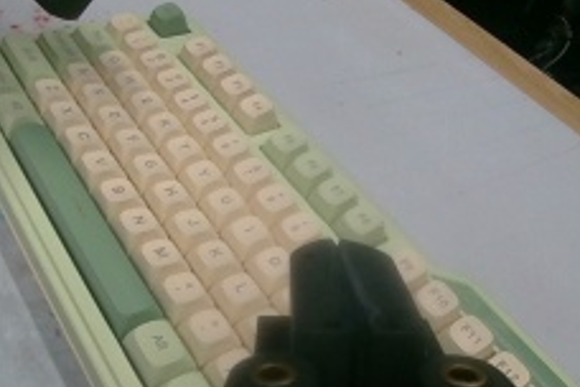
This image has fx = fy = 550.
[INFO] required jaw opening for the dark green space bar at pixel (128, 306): 17 mm
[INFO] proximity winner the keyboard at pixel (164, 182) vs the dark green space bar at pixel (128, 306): the dark green space bar
